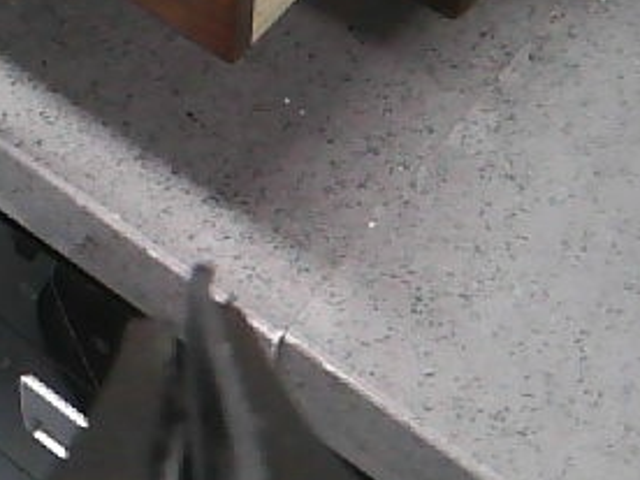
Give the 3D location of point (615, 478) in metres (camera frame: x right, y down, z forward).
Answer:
(0.092, 0.074, 0.392)

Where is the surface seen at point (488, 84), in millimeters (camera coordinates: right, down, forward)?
(68, -64, 475)

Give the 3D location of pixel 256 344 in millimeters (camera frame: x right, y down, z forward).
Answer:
(-6, 10, 111)

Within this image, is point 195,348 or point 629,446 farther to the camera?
point 629,446

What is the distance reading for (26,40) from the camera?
45.4cm

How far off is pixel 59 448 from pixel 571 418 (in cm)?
41.9

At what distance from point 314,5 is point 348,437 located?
182 millimetres

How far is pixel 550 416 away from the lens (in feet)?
1.312

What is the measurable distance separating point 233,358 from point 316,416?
12.74 inches

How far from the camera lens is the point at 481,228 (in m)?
0.436

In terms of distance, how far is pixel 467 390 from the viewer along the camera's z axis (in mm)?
400

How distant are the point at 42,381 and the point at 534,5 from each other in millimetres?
342

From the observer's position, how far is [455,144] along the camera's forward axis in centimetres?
45.6

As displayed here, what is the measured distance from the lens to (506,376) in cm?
40.5

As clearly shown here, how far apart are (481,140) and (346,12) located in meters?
0.081

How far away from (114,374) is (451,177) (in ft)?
1.168

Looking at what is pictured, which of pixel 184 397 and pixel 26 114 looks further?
pixel 26 114

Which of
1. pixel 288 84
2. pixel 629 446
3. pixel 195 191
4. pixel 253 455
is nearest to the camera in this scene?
pixel 253 455

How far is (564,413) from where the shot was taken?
0.401 metres

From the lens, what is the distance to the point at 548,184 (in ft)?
1.483

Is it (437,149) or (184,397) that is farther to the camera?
(437,149)

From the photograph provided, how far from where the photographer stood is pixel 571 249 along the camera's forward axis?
437mm

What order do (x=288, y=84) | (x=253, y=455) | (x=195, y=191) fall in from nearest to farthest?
(x=253, y=455)
(x=195, y=191)
(x=288, y=84)
